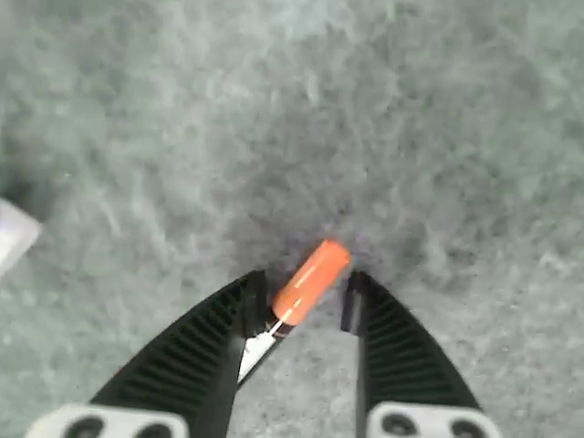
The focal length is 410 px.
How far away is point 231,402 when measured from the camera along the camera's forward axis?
0.330 feet

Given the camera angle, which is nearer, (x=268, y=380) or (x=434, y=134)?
(x=434, y=134)

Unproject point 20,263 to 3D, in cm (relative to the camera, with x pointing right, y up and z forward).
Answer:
(-7.6, -1.2, 11.2)

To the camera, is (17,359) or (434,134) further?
(17,359)

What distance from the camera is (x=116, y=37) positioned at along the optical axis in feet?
0.292

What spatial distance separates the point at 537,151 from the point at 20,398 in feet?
0.562

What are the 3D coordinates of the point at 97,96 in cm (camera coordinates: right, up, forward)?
(-4.6, 2.8, 9.4)

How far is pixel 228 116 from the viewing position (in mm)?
96

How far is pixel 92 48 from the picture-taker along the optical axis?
0.295 ft

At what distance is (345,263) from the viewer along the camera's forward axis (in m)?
0.111

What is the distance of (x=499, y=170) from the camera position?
0.340 feet

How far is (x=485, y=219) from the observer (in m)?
0.109

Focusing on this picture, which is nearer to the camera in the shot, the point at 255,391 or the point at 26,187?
the point at 26,187

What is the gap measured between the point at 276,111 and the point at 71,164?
0.052 metres

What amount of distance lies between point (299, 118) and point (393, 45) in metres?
0.026

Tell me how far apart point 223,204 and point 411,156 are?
0.160 ft

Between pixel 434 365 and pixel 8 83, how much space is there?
114 mm

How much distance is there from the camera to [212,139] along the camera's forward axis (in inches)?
3.88

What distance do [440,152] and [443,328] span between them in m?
0.056

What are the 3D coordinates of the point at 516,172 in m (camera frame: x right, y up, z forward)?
(0.054, 0.012, 0.104)

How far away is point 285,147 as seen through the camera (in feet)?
0.327
